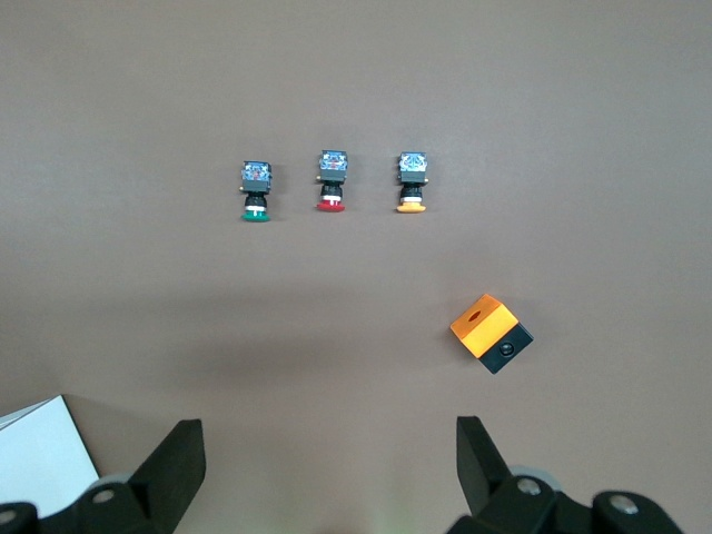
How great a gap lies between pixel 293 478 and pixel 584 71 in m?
0.729

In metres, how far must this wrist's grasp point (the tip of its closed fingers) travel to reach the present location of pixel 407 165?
0.464

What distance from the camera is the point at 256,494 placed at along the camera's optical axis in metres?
0.671

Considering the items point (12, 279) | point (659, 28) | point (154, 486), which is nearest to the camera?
point (154, 486)

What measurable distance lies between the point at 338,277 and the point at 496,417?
32.1cm

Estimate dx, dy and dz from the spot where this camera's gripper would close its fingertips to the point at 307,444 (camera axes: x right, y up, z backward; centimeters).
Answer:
(-6.8, -21.0, -49.4)

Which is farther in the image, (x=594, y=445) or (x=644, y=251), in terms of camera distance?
(x=594, y=445)

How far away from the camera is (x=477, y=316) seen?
58.0 centimetres

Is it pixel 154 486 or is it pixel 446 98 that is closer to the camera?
pixel 154 486

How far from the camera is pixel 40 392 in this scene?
0.648 metres

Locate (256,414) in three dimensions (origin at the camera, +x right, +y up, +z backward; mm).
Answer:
(-155, -221, -652)

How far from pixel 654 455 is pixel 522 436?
20.8 cm

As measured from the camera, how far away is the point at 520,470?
66.1 cm

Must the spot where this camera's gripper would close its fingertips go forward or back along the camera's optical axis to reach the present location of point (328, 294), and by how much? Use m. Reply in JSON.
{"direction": "forward", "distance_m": 0.462}

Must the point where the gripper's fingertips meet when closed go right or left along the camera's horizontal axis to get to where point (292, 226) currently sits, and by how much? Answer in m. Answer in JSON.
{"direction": "left", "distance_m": 0.084}

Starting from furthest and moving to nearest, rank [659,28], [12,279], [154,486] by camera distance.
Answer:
[12,279] > [659,28] > [154,486]

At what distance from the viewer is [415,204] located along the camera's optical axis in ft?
1.911

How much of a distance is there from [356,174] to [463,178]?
0.150 m

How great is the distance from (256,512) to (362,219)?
48.9 cm

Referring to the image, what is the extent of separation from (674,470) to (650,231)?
1.226 ft

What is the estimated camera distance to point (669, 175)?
1.966 feet

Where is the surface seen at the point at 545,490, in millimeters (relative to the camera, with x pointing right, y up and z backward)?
(45, -53, -103)

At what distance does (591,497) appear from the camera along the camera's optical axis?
26.25 inches

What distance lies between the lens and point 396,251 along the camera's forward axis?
24.31 inches

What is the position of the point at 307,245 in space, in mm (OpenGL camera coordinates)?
(-73, 34, -617)

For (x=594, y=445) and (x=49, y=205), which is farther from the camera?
(x=594, y=445)

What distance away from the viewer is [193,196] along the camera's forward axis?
60.9 centimetres
